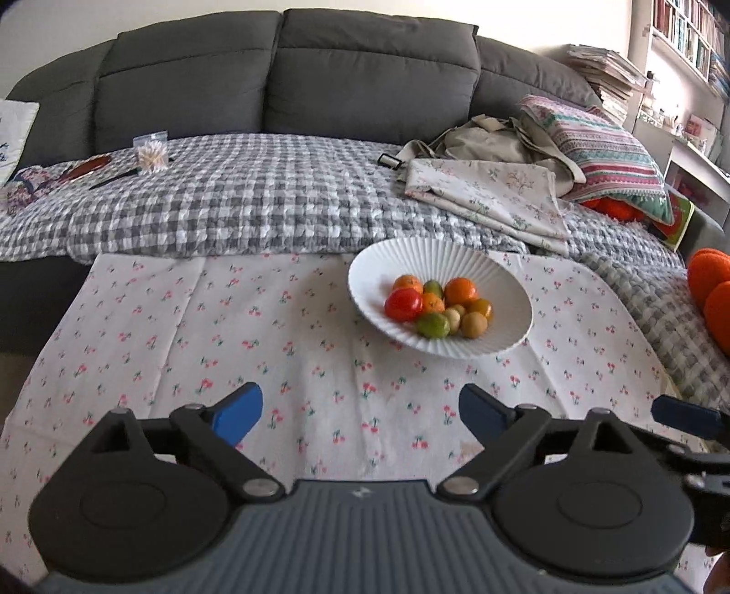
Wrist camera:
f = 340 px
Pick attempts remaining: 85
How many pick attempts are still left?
85 pick attempts
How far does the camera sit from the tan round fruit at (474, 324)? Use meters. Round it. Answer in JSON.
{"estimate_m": 0.33}
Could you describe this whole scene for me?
A two-armed black gripper reaches over a surface covered with a small floral print cloth, where a white bowl holds colorful round fruit-like items. Behind it is a dark sofa draped with a gray checkered quilt, with a bag, folded cloth and cushions on it. Shelves of books stand in the upper right corner.
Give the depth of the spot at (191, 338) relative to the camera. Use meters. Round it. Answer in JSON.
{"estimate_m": 0.33}
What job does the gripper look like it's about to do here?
Possibly picking items from the bowl
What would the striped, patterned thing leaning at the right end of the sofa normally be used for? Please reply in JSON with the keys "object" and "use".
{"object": "cushion", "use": "supporting the back or head and adding comfort when sitting or lying down"}
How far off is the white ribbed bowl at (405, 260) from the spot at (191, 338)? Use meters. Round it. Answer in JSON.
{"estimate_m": 0.28}
